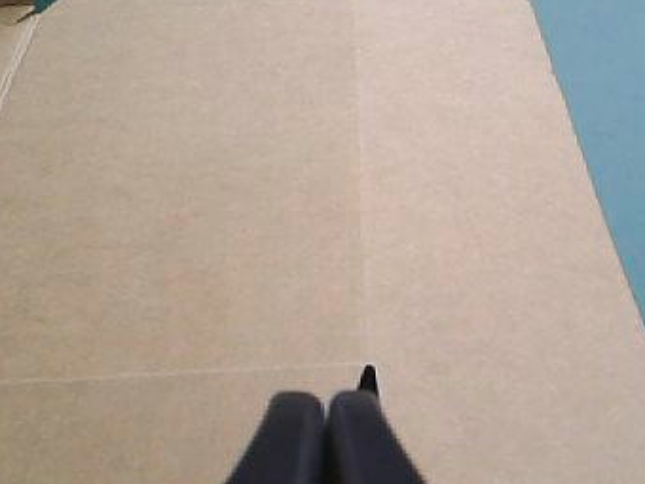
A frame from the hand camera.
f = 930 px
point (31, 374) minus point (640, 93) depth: -0.125 metres
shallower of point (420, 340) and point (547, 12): point (420, 340)
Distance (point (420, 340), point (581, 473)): 0.072 metres
